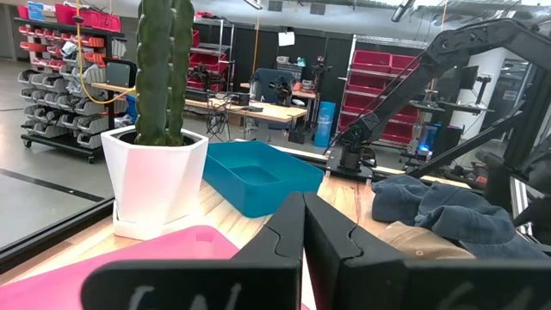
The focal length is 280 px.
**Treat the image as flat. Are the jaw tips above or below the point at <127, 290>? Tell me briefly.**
The jaw tips appear above the point at <127, 290> in the image.

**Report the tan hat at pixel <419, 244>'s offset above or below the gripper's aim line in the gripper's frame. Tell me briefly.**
Around 20.1 cm down, I think.

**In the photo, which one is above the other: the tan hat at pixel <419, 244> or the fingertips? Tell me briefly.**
The fingertips appear above the tan hat at pixel <419, 244> in the photo.

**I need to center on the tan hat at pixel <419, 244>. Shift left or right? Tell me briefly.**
Right, no doubt.

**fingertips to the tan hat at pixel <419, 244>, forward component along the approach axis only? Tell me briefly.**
Roughly 24.1 cm.

